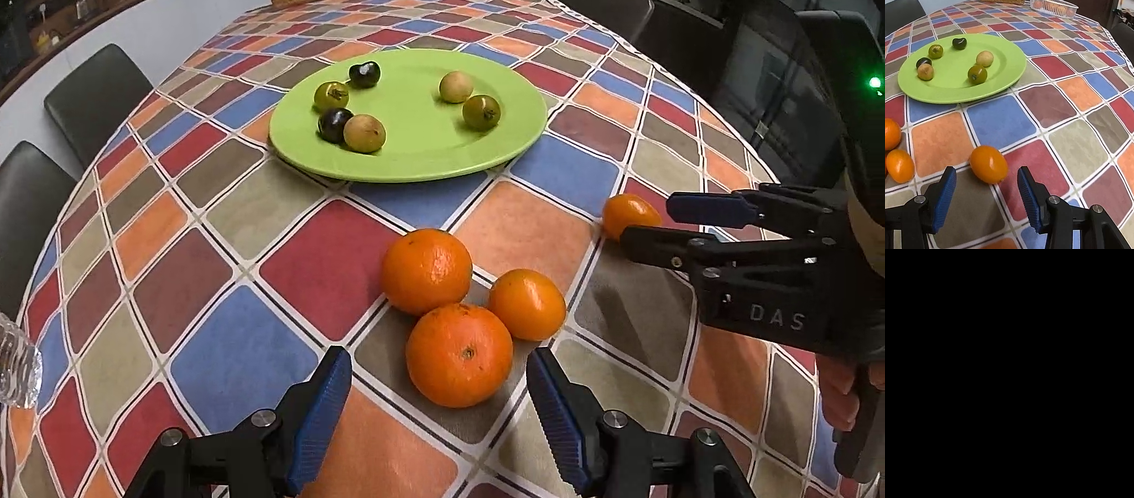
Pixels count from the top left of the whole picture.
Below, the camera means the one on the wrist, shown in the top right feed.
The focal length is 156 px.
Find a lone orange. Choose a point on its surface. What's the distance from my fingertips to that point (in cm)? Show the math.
Where the fingertips would meet: pixel (988, 170), depth: about 12.9 cm
Lone orange: pixel (989, 164), depth: about 12.8 cm
Ahead = object depth - fingertip depth = 12.8 - 12.9 = -0.1 cm
Right of the fingertips: about 0.1 cm
Down from the fingertips: about -0.6 cm
Distance = sqrt(ahead^2 + right^2 + down^2) = sqrt((-0.1)^2 + 0.1^2 + (-0.6)^2) = 0.6 cm
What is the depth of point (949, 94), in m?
0.19
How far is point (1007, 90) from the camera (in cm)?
21.5
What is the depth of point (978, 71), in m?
0.20
